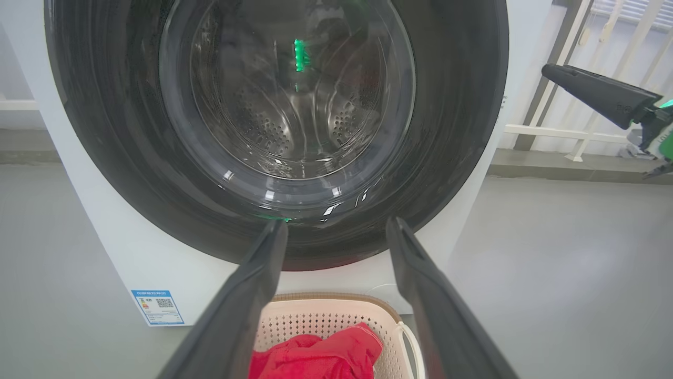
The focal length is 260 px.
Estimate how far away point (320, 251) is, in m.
0.379
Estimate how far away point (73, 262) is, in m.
0.632
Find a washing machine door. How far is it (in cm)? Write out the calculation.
Location: (447, 132)
Edges: (76, 135), (490, 135)
Size in pixels = 490 - 76 = 414 px
True size ~ 46.5 cm
Depth = focal length * true size / size in pixels = 260 * 46.5 / 414 = 29.2 cm
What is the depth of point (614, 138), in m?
1.399
